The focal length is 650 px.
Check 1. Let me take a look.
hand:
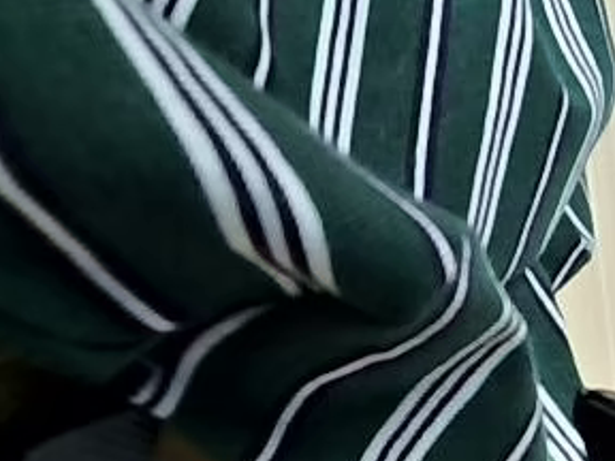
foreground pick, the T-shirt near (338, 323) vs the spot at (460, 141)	The T-shirt near (338, 323).
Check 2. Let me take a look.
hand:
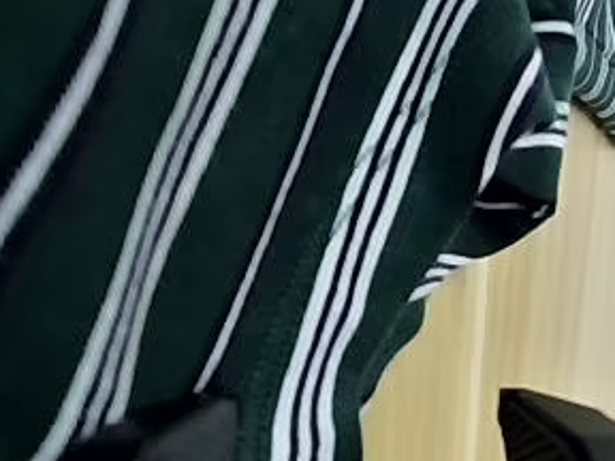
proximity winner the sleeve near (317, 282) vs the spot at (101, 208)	The spot at (101, 208).
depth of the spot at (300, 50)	11.8 centimetres.
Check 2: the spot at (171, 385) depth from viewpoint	9.9 centimetres.
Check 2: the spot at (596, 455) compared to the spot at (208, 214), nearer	The spot at (596, 455).
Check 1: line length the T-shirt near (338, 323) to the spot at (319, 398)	1.9 centimetres.
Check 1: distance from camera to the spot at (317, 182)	7.6 centimetres.
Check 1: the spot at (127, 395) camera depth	7.8 centimetres.
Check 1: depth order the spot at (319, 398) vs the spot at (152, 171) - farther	The spot at (319, 398).
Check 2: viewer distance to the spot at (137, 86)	9.5 centimetres.
